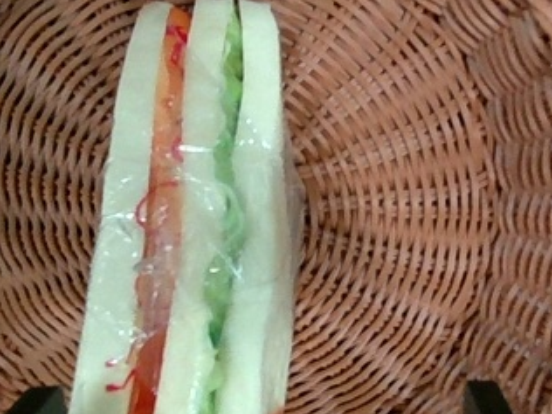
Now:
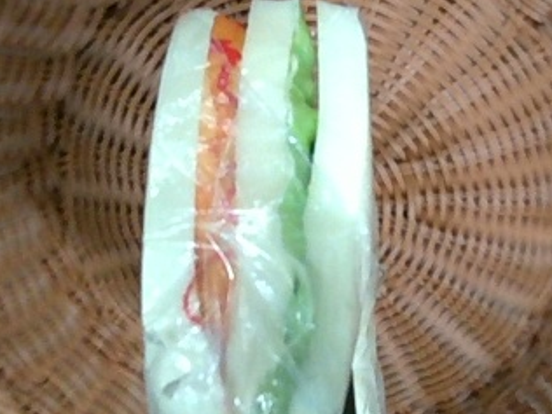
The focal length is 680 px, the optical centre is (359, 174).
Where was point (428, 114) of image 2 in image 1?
[326, 113]
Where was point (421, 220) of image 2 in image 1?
[325, 227]
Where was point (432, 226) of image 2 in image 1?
[336, 232]
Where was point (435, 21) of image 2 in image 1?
[330, 17]
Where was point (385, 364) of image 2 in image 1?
[297, 381]
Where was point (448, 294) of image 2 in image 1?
[358, 304]
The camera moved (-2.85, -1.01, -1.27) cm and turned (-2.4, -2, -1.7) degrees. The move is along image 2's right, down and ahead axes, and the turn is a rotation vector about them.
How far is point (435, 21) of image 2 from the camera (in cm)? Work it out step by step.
In image 1: (330, 17)
Lens distortion: small
Corrected for the turn = (330, 17) rotated by (2.4, 2, 1.7) degrees = (359, -14)
Parallax in x = 359 − 435 = -76 px
Pixels from centre = 359 − 359 = 0 px
Depth = (focal length × move right − pixels from centre × move ahead) / parallax = (680 × (-2.85) − 0 × (-1.27)) / (-76) = (-1938 − 0) / (-76) = -1938 / (-76) = 25.5 cm
